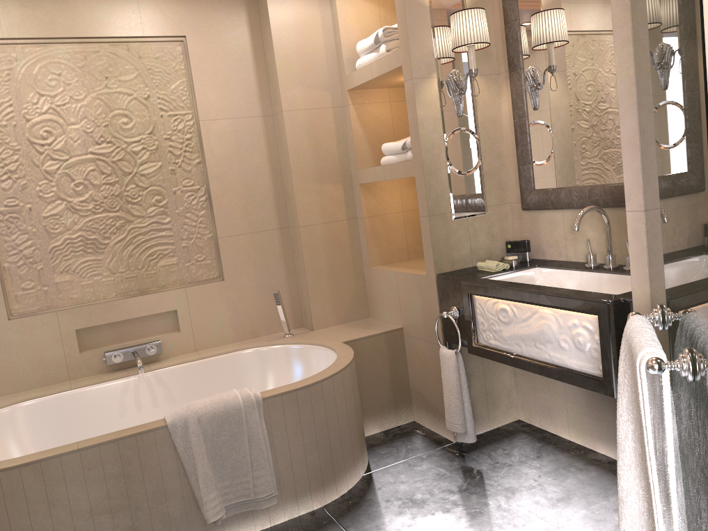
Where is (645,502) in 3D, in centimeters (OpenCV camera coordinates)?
(61, 50, 130)

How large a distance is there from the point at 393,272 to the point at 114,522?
1779mm

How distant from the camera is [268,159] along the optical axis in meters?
3.51

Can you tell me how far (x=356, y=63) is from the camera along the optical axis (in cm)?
334

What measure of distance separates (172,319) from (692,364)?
9.16ft

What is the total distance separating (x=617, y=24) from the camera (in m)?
1.55

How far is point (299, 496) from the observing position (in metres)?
2.56

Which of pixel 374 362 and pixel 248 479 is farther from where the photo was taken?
pixel 374 362

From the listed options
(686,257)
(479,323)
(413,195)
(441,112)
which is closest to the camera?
(686,257)

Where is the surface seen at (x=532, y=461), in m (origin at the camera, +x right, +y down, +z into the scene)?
(0.80, 0.88, 2.77)

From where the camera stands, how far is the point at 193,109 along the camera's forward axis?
3338mm

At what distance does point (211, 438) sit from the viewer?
2341mm

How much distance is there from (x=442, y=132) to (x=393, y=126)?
27.9 inches

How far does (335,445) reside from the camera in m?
2.67

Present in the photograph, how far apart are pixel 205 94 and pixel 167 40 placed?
1.08 ft

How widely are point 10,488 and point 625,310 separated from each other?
7.01 ft

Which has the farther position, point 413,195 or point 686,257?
point 413,195

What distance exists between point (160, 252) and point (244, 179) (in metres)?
0.61

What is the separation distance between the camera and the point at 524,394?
10.4 ft

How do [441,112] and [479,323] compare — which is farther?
[441,112]

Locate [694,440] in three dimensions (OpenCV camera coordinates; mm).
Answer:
(759, 390, 1378)

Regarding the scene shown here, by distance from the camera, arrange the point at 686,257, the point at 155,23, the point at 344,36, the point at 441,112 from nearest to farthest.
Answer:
the point at 686,257 < the point at 441,112 < the point at 155,23 < the point at 344,36

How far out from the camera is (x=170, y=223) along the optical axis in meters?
3.32
